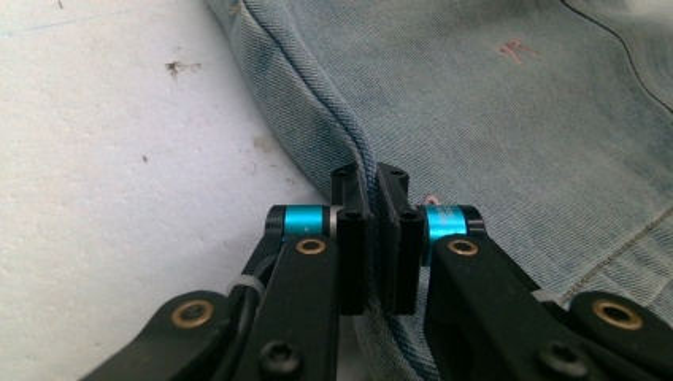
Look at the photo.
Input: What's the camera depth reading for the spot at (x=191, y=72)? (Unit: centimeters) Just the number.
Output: 13.8
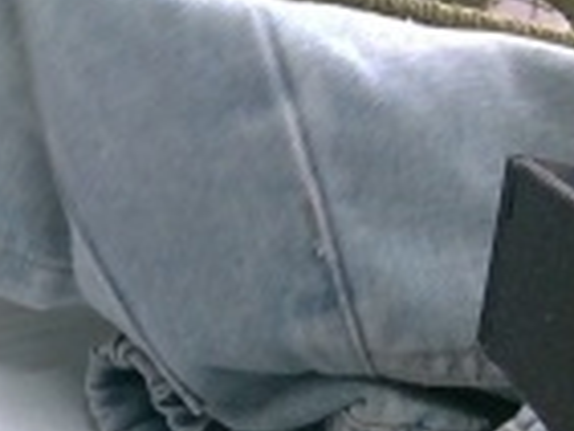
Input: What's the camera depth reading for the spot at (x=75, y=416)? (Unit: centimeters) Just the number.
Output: 25.8
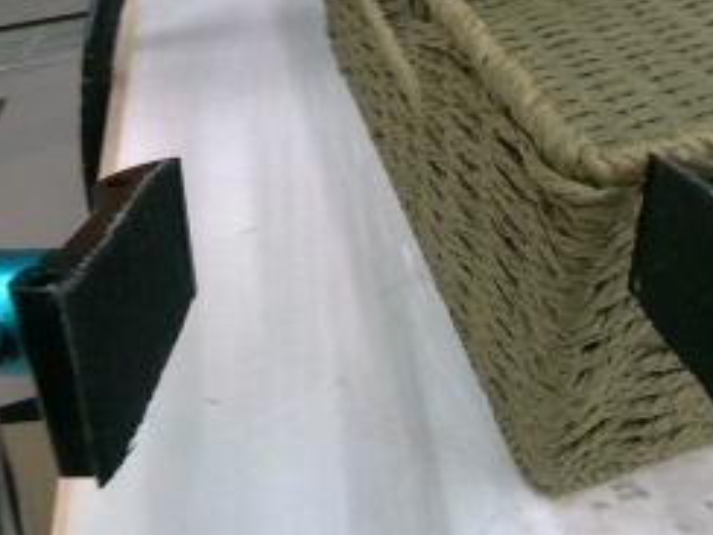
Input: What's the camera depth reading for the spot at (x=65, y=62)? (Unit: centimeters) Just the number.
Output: 171.5
